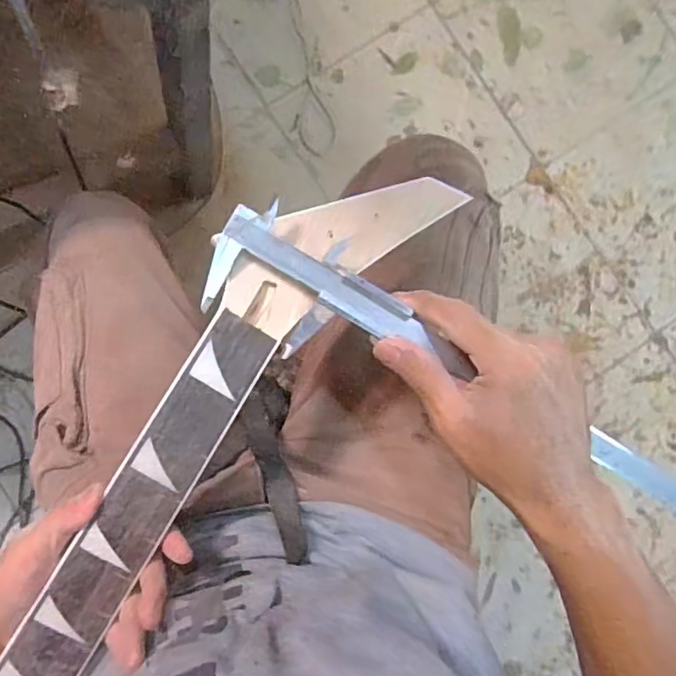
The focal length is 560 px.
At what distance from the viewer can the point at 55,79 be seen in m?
0.421

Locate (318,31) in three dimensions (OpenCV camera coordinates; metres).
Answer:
(-0.050, -0.592, 1.117)

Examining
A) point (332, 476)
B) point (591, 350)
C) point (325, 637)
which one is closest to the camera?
point (325, 637)

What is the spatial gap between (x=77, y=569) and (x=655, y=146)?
1299mm

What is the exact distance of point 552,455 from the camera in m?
0.322

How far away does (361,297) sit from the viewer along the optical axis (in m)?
0.347

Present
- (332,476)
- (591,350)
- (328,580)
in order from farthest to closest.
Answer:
(591,350) > (332,476) > (328,580)

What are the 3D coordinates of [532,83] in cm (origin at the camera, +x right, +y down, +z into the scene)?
(36.3, -49.6, 119.2)

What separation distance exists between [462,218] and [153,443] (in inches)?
12.31

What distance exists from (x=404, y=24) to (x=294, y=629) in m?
1.157

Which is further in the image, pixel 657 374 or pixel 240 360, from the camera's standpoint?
pixel 657 374

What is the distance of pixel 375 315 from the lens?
35.0 cm

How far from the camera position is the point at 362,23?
1138 millimetres

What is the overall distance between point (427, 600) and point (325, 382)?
0.195 m

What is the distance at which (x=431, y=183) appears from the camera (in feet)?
1.296

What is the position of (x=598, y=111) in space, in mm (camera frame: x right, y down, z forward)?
(490, -440, 1209)

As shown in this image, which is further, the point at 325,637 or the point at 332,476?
the point at 332,476

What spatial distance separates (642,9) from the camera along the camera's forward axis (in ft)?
4.175

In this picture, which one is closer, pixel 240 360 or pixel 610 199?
pixel 240 360

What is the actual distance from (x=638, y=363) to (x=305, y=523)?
973mm

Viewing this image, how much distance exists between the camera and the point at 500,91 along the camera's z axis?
1.183 m

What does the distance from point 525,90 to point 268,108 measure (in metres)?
0.508

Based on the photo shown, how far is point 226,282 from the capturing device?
0.338 meters
